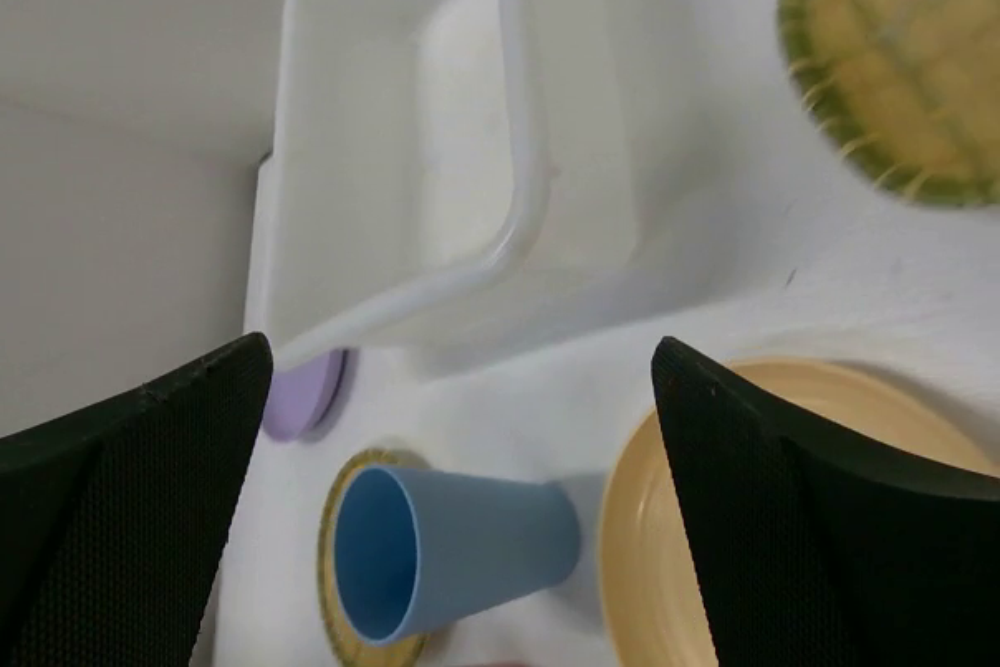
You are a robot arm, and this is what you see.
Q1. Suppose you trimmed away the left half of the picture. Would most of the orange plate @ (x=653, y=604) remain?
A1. yes

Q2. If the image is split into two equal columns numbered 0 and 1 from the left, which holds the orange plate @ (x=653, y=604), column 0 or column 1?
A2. column 1

